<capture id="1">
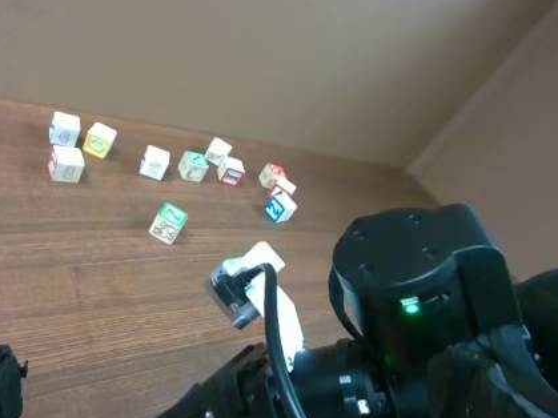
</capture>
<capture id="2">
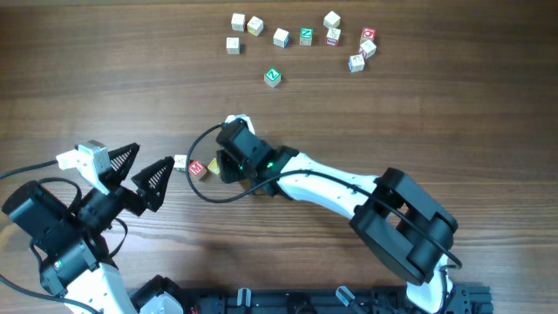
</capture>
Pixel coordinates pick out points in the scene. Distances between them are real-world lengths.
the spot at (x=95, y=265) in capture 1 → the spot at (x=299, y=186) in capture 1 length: 44.2 cm
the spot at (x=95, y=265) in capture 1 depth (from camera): 40.4 cm
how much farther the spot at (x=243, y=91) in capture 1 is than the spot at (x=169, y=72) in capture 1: 10.0 cm
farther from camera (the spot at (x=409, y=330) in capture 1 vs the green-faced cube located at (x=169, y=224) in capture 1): The green-faced cube located at (x=169, y=224) in capture 1
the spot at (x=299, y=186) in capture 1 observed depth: 78.0 cm
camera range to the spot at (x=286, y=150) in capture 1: 86.9 cm
